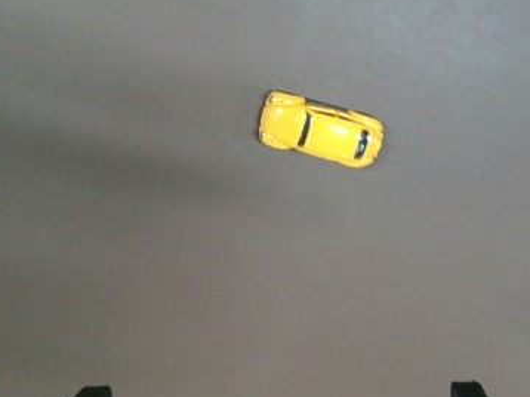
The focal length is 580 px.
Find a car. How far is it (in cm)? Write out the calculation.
Position in the image: (319, 129)
Endpoints: (259, 115), (383, 146)
Apparent size = √((383 − 259)² + (146 − 115)²) = 128 px
Real size ≈ 10.7 cm
Depth = focal length × real size ÷ apparent size = 580 × 10.7 ÷ 128 = 48.5 cm
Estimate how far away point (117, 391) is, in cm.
55.3
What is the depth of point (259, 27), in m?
0.477
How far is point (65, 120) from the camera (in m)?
0.486
